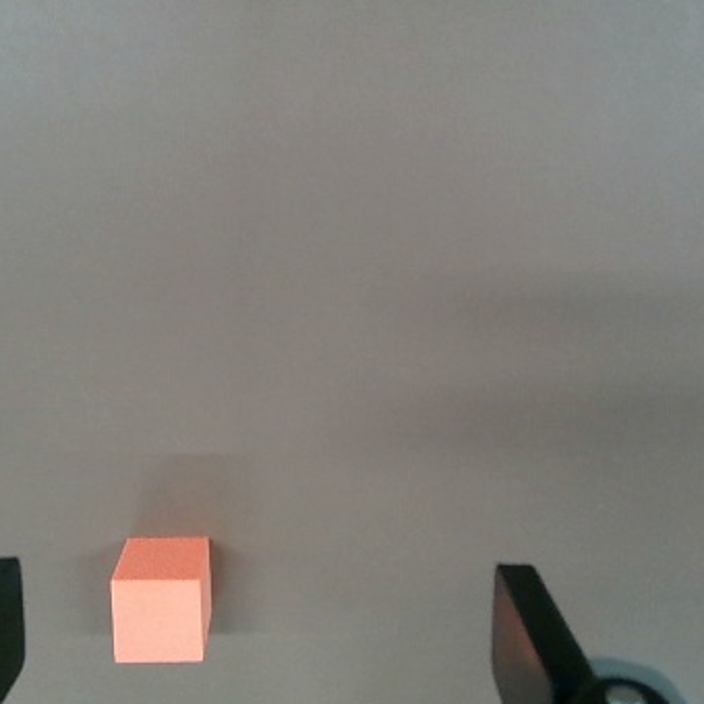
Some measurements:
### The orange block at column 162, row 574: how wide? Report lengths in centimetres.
6.5 cm

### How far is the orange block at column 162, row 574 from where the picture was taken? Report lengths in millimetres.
545 mm

